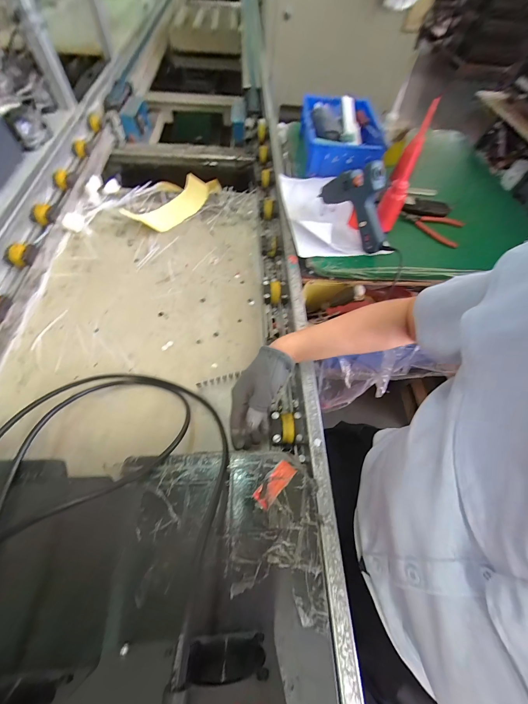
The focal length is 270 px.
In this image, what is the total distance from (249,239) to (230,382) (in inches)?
16.77

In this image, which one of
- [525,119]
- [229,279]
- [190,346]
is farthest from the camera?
[525,119]

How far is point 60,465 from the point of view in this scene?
0.360 metres

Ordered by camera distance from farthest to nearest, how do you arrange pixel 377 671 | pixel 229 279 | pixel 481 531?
pixel 229 279, pixel 377 671, pixel 481 531

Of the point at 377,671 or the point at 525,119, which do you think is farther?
the point at 525,119

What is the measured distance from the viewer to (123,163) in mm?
1033

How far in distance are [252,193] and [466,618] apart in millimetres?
980

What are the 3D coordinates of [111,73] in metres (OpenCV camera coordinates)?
(-0.627, -1.146, 1.093)

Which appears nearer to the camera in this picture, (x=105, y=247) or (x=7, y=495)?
(x=7, y=495)

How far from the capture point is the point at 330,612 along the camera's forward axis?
296 millimetres

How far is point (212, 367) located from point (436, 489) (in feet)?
1.325

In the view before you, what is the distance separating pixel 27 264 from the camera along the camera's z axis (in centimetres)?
59.0

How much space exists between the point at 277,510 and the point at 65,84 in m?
1.306

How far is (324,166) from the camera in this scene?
0.692 m

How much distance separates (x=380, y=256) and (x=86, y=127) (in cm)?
107.8

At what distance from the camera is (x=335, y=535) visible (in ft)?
1.090

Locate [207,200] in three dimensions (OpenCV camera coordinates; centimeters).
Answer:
(-16.7, -44.7, 78.5)

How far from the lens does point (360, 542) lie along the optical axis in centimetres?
33.4

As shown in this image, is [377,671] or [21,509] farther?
[377,671]

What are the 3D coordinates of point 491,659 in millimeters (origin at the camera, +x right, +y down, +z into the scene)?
(140, 189, 164)

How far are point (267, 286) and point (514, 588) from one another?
1.689 feet

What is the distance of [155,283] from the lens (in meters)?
0.635

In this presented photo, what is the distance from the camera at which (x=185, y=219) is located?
75.9 centimetres
